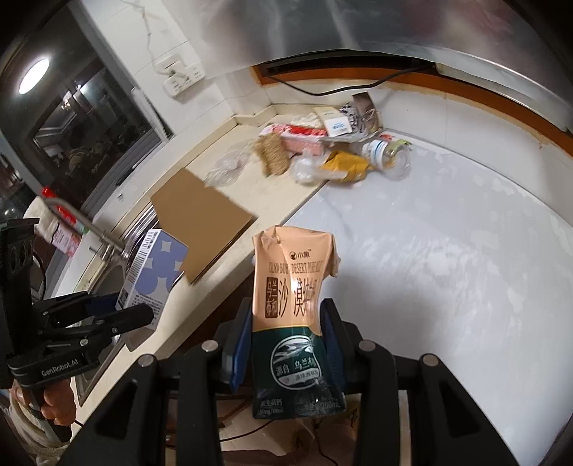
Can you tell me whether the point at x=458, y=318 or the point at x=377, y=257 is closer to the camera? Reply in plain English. The point at x=458, y=318.
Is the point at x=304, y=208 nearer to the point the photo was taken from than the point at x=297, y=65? Yes
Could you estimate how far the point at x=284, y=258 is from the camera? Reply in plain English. The point at x=284, y=258 sits about 11.8 centimetres away.
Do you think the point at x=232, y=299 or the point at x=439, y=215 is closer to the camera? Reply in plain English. The point at x=439, y=215 sits closer.
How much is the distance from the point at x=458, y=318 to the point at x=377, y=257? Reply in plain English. About 12.8 centimetres.
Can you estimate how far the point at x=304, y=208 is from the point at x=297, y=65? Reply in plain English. That's roughly 41.7 centimetres.
